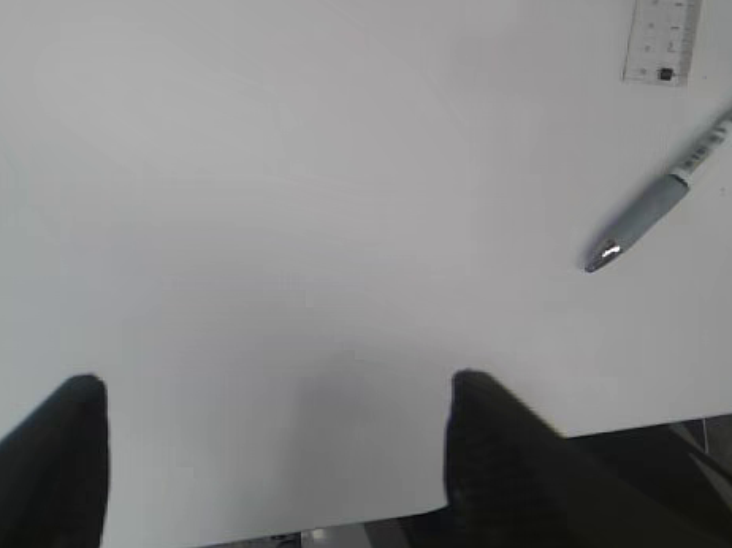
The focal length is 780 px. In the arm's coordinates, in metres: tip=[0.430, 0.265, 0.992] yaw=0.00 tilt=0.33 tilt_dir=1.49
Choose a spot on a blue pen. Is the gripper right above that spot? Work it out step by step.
Blue pen: pixel (674, 186)
Where the gripper would land: (256, 278)
Offset right in the picture ≈ 0.183 m
Offset up in the picture ≈ 0.043 m
Picture right, in the arm's axes = (cos(yaw), sin(yaw)) = (cos(0.00), sin(0.00)) = (1.000, 0.000)
Picture up, in the arm's axes = (-sin(yaw), cos(yaw)) = (0.000, 1.000)
Move = offset right * picture right + offset up * picture up = 0.183 * (1.000, 0.000) + 0.043 * (0.000, 1.000) = (0.183, 0.043) m
Goal = tip + move = (0.430, 0.265) + (0.183, 0.043) = (0.613, 0.308) m
Length of the move = sqrt(0.183^2 + 0.043^2) = 0.188 m
Lined up (within 0.02 m)? 0.188 >= 0.02, so no
